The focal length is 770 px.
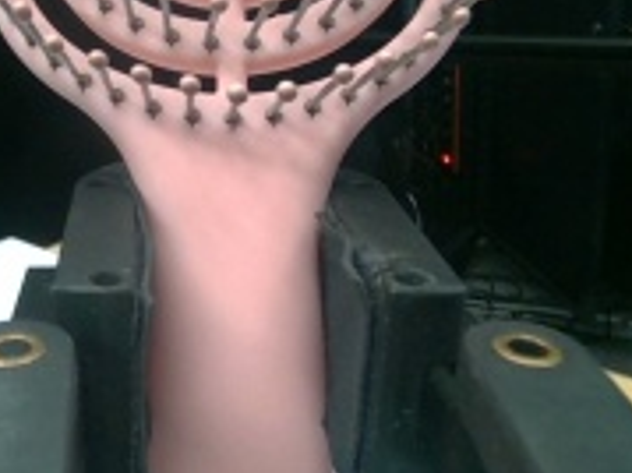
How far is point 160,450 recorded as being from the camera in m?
0.089

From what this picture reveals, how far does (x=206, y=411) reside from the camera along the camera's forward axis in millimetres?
89

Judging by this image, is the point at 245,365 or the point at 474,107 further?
the point at 474,107

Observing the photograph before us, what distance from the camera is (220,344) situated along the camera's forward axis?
89mm

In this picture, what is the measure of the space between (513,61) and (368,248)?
3.448 feet

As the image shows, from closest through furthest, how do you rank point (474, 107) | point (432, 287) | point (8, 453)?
point (8, 453) → point (432, 287) → point (474, 107)

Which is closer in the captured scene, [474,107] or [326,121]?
[326,121]

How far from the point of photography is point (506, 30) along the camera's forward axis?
1760mm

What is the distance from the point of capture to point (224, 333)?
89 millimetres

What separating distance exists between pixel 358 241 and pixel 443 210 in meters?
2.003

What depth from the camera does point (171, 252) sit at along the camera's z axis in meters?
0.088

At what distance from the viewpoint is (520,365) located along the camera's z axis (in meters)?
0.073

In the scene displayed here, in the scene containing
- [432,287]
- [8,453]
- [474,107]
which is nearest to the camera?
[8,453]

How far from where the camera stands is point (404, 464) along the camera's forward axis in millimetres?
83

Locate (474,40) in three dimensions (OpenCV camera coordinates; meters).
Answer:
(0.212, -0.269, 1.095)

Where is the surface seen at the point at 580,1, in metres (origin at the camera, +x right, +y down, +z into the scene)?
(0.482, -0.439, 1.518)

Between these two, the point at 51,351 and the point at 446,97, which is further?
the point at 446,97

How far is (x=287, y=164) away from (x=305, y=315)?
1.8cm

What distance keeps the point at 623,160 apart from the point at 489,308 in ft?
1.369

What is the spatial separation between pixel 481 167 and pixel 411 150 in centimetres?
17.5

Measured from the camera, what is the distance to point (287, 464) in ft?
0.296

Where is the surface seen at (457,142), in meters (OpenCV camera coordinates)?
(0.346, -0.239, 2.037)
